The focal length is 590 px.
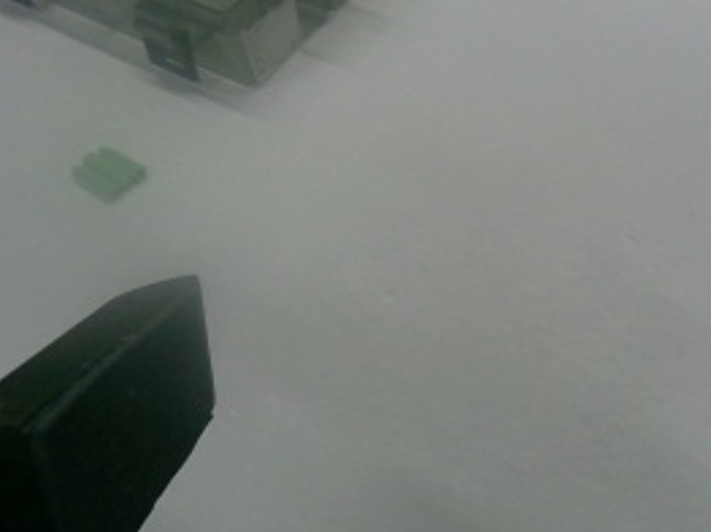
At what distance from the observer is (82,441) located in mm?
65

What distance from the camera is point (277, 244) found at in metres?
0.24

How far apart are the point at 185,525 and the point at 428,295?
108mm

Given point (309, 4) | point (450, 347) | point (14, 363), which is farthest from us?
point (309, 4)

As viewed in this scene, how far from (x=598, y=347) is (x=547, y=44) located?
0.16m

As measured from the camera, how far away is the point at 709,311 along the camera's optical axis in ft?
0.64

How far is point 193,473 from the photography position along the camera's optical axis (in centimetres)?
19.4

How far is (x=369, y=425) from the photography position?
19.4 cm

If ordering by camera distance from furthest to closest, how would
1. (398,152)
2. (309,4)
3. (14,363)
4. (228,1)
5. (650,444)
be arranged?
(228,1)
(309,4)
(398,152)
(14,363)
(650,444)

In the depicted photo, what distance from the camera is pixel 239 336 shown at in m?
0.22

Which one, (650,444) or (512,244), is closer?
(650,444)

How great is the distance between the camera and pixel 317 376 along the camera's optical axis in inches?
8.08

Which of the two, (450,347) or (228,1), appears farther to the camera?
(228,1)

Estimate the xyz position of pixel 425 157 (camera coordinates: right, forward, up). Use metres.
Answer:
(0.030, 0.249, 0.046)

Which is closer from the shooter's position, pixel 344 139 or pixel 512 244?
pixel 512 244

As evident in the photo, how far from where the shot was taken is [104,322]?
0.08 m

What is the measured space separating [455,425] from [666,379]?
0.07m

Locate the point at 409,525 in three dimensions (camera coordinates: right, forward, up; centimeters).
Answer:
(1.7, 17.6, -7.8)

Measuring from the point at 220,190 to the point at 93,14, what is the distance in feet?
0.44

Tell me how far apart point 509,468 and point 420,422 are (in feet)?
0.10

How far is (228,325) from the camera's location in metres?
0.22

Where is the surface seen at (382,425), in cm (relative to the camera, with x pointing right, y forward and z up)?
(0.9, 19.3, -5.2)
